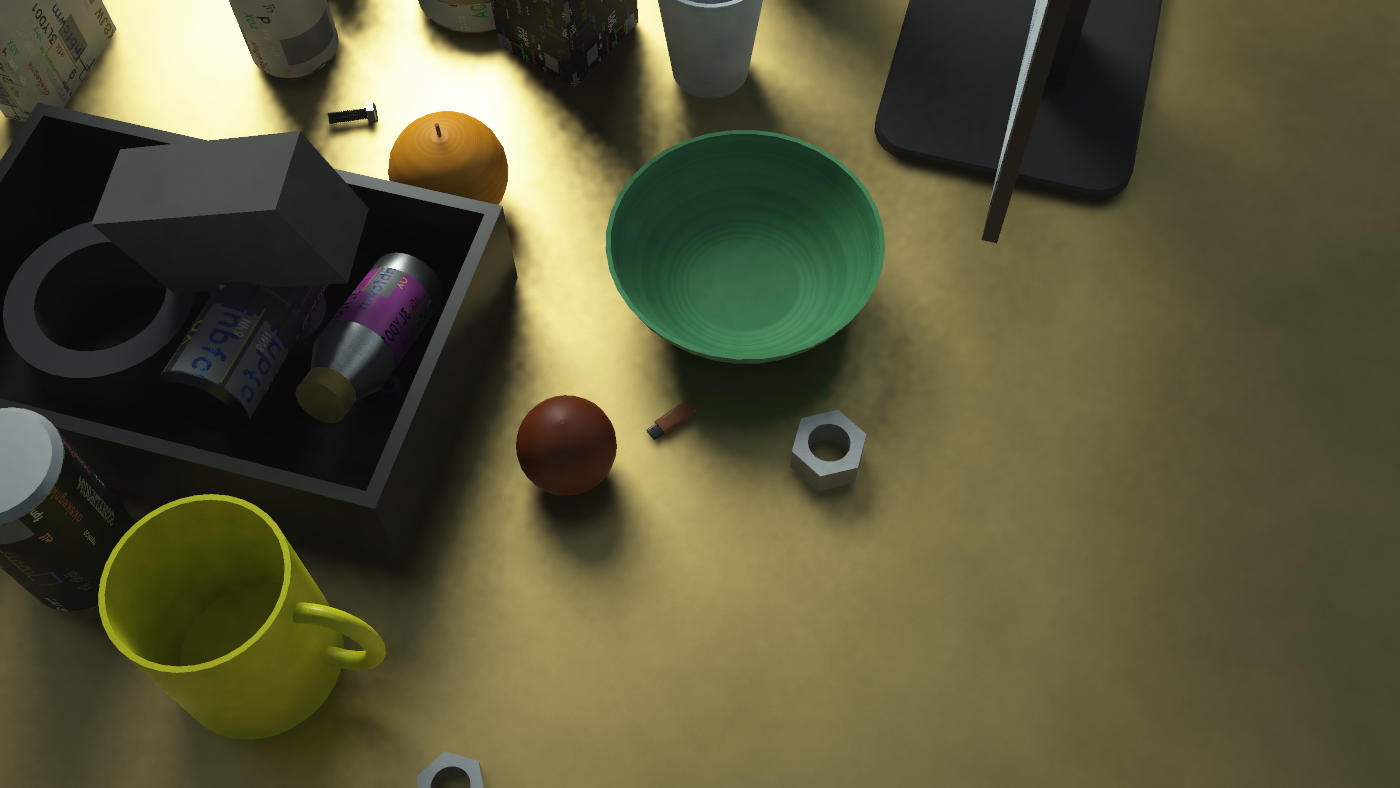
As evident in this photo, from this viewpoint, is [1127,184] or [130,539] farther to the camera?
[1127,184]

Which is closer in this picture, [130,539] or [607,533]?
[130,539]

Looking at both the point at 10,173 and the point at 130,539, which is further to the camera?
the point at 10,173

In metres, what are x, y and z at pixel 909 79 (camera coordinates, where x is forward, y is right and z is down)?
(0.956, 0.141, -0.212)

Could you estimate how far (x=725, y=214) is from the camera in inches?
35.55

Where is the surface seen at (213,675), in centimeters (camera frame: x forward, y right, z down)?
(66.2, -22.7, 13.1)

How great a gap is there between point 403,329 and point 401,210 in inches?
3.05

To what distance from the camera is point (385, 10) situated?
100.3 cm

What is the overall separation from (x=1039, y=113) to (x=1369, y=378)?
0.265m

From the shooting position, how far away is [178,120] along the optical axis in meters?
0.956

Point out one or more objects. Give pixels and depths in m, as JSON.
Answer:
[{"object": "block", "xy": [233, 213], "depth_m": 0.737}, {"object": "nut", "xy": [836, 433], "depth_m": 0.825}]

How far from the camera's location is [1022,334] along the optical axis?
87.0cm

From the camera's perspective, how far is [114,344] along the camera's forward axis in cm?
86.7

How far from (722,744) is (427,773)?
0.502ft

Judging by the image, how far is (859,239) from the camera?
86.5cm

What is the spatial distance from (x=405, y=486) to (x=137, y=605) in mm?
147

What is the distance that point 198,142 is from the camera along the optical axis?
0.771 metres

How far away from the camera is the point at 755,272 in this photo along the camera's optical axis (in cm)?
88.8
